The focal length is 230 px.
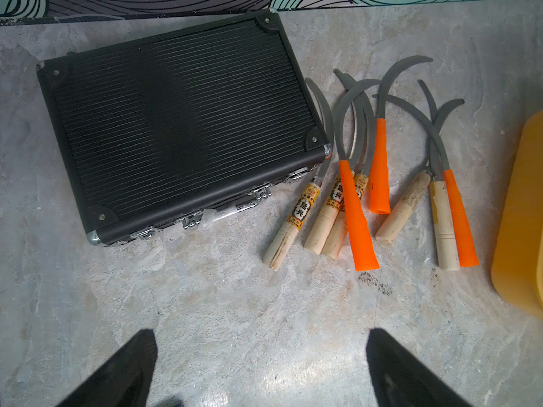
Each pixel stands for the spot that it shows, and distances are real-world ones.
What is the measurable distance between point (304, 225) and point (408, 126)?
244mm

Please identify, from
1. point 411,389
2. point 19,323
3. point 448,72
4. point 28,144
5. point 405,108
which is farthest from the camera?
point 448,72

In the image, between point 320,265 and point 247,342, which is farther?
point 320,265

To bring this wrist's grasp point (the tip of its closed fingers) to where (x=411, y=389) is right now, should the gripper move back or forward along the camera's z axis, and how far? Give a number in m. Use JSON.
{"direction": "back", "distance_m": 0.025}

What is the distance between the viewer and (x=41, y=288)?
0.263 meters

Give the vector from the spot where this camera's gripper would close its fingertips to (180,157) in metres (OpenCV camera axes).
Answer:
(-0.100, -0.101, 0.163)

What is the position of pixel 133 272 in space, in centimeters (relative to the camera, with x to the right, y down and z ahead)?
(-17.8, 8.4, 28.5)

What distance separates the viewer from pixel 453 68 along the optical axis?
43.4cm

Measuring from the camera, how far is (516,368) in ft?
1.207

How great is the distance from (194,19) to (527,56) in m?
0.624

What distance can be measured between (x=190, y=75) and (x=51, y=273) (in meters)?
0.285

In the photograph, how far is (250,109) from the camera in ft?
0.924

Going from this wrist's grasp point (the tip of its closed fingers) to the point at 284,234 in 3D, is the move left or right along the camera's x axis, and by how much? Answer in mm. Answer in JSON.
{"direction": "right", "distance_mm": 22}

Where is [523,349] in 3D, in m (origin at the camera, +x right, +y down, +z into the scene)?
(0.396, 0.215, 0.375)

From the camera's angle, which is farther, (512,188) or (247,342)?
(512,188)

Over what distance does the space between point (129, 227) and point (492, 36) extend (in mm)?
697

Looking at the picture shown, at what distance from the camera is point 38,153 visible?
0.284 m

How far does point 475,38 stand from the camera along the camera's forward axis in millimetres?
456

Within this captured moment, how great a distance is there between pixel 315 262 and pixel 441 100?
35.3cm

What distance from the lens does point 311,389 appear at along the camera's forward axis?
30.5 cm

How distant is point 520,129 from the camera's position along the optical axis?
44.1 cm

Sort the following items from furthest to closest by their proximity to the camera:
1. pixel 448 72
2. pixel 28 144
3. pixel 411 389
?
pixel 448 72 > pixel 28 144 > pixel 411 389

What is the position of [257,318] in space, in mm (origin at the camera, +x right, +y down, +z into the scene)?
(-20, 145, 306)

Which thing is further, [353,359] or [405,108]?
[405,108]

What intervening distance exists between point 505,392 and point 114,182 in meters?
0.609

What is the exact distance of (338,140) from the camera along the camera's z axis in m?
0.346

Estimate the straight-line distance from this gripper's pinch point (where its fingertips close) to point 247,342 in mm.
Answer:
239
